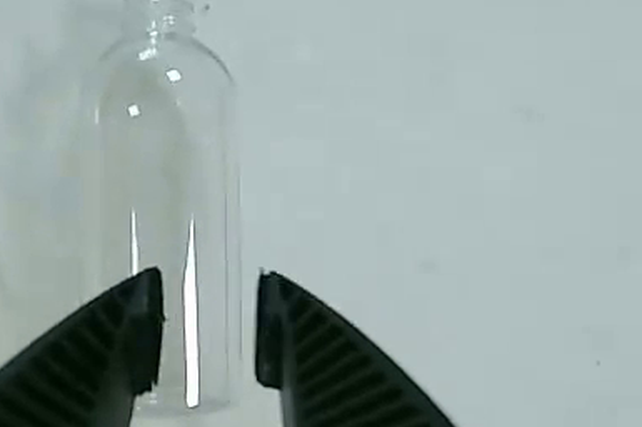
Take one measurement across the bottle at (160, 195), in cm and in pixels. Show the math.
Physical span ≈ 4.7 cm
Edge pixels: (86, 197), (238, 194)
Span in the image = √((238 − 86)² + (197 − 194)²) = 152 px
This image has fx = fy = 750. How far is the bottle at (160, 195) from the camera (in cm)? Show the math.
Depth = focal length × physical span ÷ span in the image = 750 × 4.7 ÷ 152 = 23.2 cm
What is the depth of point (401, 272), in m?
0.252
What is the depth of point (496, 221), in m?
0.265
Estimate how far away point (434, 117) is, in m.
0.264
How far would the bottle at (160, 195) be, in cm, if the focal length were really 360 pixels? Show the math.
Depth = focal length × physical span ÷ span in the image = 360 × 4.7 ÷ 152 = 11.1 cm
